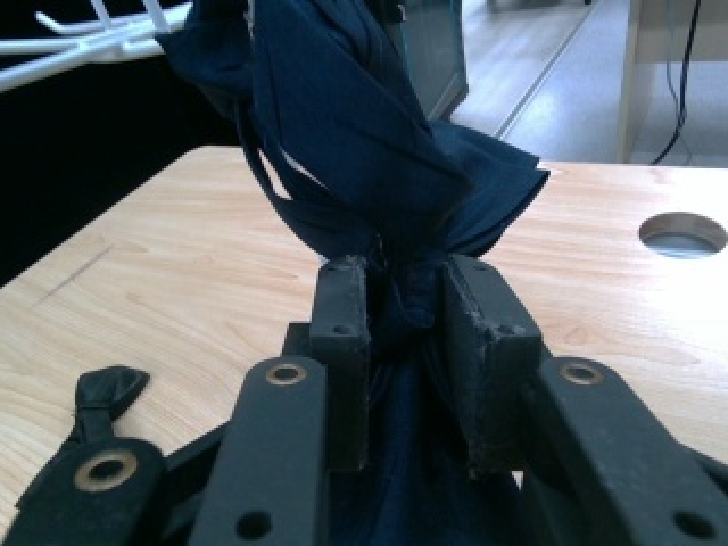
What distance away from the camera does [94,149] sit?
115.1cm

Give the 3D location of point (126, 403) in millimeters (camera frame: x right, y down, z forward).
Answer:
(-152, 84, 315)

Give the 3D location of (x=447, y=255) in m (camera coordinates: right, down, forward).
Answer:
(0.018, -0.004, 0.107)

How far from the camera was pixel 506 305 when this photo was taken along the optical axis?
82 millimetres

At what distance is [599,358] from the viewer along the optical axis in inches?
10.39

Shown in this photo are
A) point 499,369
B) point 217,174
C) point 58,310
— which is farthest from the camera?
point 217,174

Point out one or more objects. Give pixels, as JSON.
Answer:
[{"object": "dark blue bow tie", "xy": [362, 137]}]

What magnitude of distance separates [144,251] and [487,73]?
216.3cm

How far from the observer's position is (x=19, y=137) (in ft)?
3.31

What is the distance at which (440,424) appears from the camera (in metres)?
0.09

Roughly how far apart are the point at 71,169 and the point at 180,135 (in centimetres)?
33.0

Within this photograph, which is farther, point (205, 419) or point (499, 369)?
point (205, 419)

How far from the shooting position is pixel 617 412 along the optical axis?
62mm

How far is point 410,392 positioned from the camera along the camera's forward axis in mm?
95

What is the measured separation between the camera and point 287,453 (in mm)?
55

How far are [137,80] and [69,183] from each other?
0.32 metres

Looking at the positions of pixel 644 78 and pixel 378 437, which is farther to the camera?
pixel 644 78

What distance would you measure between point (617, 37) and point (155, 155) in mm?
2077
